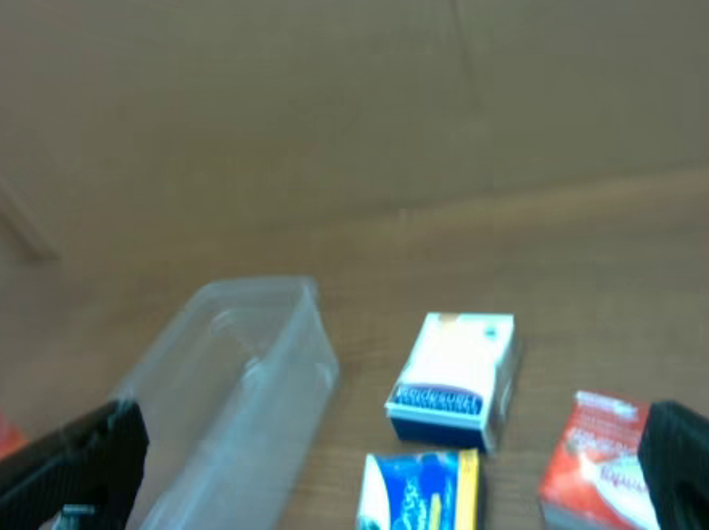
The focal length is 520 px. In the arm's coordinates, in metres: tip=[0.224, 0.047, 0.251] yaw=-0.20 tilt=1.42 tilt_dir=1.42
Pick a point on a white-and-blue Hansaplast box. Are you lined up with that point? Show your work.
White-and-blue Hansaplast box: at (446, 403)
Going straight down, the gripper lands: below the picture
Error right in the picture ≈ -0.029 m
Error up in the picture ≈ 0.191 m
Picture right, in the arm's axes = (cos(yaw), sin(yaw)) = (cos(-0.20), sin(-0.20)) = (0.980, -0.199)
Picture up, in the arm's axes = (-sin(yaw), cos(yaw)) = (0.199, 0.980)
Move = error right * picture right + error up * picture up = -0.029 * (0.980, -0.199) + 0.191 * (0.199, 0.980) = (0.010, 0.193) m
Goal = tip + move = (0.224, 0.047) + (0.010, 0.193) = (0.234, 0.240) m
Length of the move = sqrt(0.010^2 + 0.193^2) = 0.193 m
Lined up (within 0.02 m)? 0.193 >= 0.02, so no
